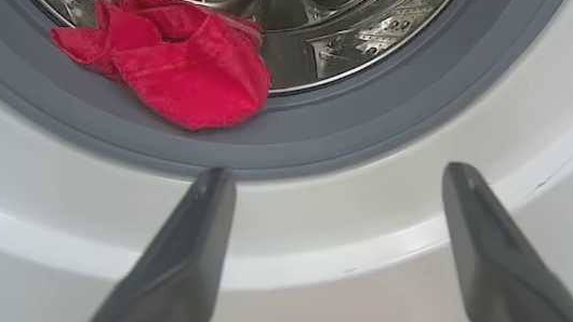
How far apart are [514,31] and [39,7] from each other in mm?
277

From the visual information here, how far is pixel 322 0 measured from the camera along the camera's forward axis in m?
0.60

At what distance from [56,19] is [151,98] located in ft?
0.26

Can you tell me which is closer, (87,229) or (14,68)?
(14,68)

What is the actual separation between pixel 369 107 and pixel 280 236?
10.7cm

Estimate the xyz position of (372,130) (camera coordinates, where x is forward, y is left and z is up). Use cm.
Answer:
(30.8, -5.2, 1.8)

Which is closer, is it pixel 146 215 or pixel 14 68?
pixel 14 68

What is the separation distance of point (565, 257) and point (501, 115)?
13.9 centimetres

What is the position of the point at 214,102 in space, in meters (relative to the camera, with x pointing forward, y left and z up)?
(0.328, 0.043, 0.036)

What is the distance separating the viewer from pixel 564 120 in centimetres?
30.5

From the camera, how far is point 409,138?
1.031ft

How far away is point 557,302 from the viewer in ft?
0.23

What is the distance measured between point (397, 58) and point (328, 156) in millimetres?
78

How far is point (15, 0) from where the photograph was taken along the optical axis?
30.5 cm

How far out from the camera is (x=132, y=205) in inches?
13.15

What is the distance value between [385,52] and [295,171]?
0.330 ft

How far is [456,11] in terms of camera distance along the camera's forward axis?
0.30m

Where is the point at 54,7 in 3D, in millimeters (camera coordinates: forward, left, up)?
(333, 142, 95)

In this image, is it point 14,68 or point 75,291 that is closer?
point 14,68

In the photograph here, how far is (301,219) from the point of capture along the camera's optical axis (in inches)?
13.80

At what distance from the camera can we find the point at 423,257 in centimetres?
35.5
